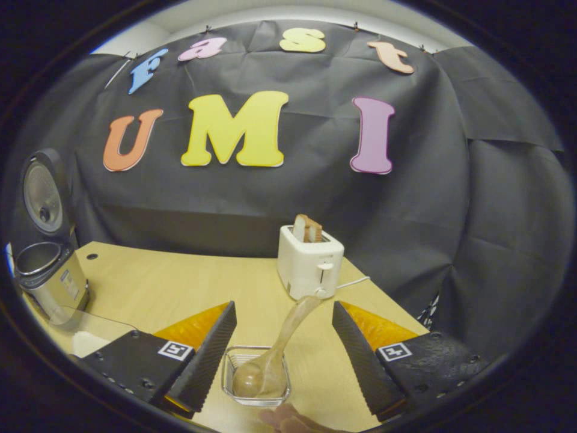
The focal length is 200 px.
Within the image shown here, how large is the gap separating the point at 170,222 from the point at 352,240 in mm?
661

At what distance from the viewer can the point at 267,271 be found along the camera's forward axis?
1.932 ft

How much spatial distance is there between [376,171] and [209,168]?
0.544 metres

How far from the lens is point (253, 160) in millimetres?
603

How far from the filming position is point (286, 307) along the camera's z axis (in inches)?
16.16

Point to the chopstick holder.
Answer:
(232, 375)

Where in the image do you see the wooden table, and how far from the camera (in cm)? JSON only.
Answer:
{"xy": [171, 288], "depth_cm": 42.4}

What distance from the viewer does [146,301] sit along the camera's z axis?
345mm

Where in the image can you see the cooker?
[51,273]

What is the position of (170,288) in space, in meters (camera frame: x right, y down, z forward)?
(-0.314, 0.209, 0.426)

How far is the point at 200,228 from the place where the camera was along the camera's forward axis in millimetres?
639

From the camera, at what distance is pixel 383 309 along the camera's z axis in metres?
0.400

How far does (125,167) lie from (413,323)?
1.153 meters

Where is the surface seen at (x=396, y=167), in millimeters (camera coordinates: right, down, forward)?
(358, -193, 577)

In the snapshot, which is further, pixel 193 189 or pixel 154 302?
pixel 193 189

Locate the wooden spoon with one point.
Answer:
(285, 337)

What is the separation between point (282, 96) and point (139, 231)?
2.579 feet

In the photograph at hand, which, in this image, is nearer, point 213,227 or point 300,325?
point 300,325

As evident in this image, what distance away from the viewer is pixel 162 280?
0.457 metres

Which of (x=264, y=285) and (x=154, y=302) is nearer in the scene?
(x=154, y=302)

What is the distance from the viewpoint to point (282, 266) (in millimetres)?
499
